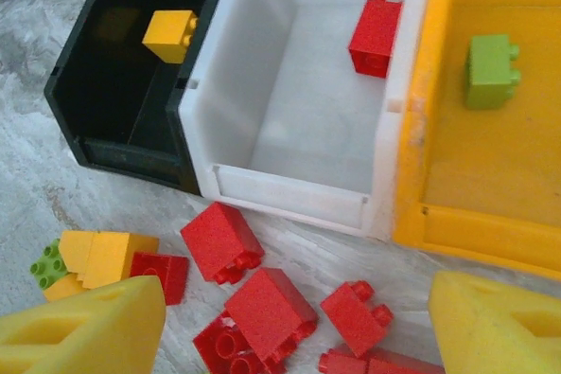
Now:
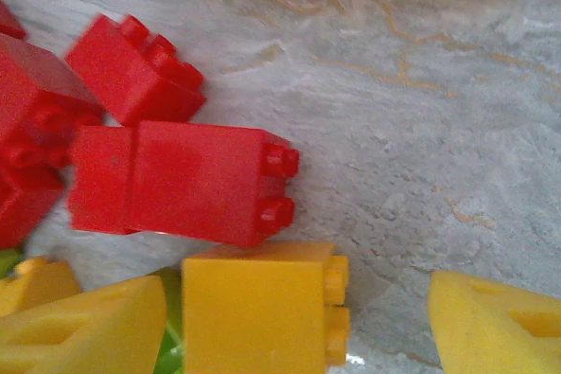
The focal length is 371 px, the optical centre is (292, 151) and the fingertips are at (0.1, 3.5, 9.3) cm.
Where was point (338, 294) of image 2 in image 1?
out of view
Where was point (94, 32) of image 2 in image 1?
[339, 292]
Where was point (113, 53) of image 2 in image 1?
[353, 309]
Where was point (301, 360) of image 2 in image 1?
out of view
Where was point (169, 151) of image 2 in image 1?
out of view
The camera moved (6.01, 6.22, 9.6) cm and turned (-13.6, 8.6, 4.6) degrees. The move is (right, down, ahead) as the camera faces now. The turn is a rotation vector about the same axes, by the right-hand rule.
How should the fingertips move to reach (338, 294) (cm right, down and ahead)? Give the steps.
In image 1: out of view, so can't triangulate
Depth: about 9.5 cm
Right of the camera = (x - centre x) * depth / focal length = (338 - 292) * 9.5 / 371 = 1.2 cm
Down from the camera = (y - centre y) * depth / focal length = (294 - 151) * 9.5 / 371 = 3.7 cm
From the fingertips = (right, down, depth) - fingertips = (1.2, 3.7, 9.5) - (0.1, 3.5, 9.3) = (1.1, 0.2, 0.2) cm
Between the fingers? yes
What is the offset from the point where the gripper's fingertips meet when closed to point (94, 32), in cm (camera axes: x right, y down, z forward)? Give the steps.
In image 1: (339, 292)
Lens distortion: small
With the camera's turn undone = (339, 292) rotated by (13.6, -8.6, -4.6) degrees = (289, 195)
Disparity in x = 289 - 94 = 195 px
Pixels from centre = 289 - 292 = -3 px
Depth = (focal length * move right - pixels from centre * move ahead) / disparity = (371 * 6.01 - (-3) * 9.6) / 195 = (2229.71 - (-28.8)) / 195 = 2258.51 / 195 = 11.6 cm
Right of the camera = (x - centre x) * depth / focal length = (94 - 292) * 11.6 / 371 = -6.2 cm
Down from the camera = (y - centre y) * depth / focal length = (32 - 151) * 11.6 / 371 = -3.7 cm
From the fingertips = (right, down, depth) - fingertips = (-6.2, -3.7, 11.6) - (0.1, 3.5, 9.3) = (-6.3, -7.2, 2.3) cm
Between the fingers? no
